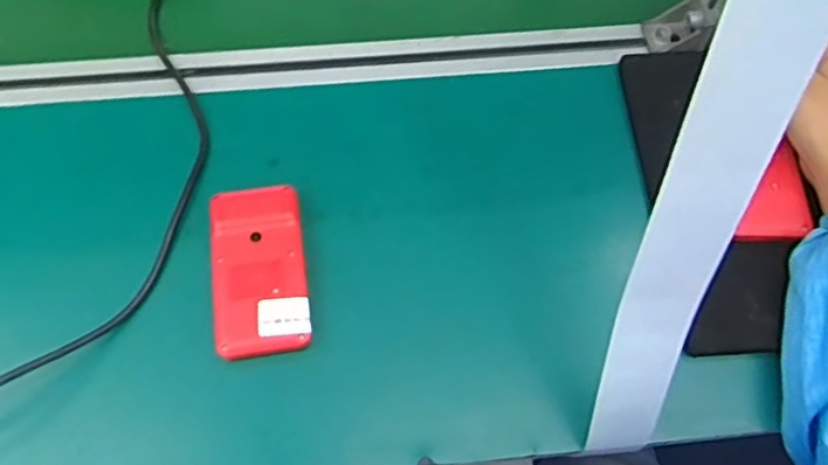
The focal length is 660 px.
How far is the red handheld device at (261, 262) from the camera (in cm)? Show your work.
Opposite edges: (251, 188), (268, 355)
Physical size ≈ 11.8 cm
Apparent size = sqrt((268 - 251)^2 + (355 - 188)^2) = 168 px
Depth = focal length * physical size / apparent size = 660 * 11.8 / 168 = 46.4 cm
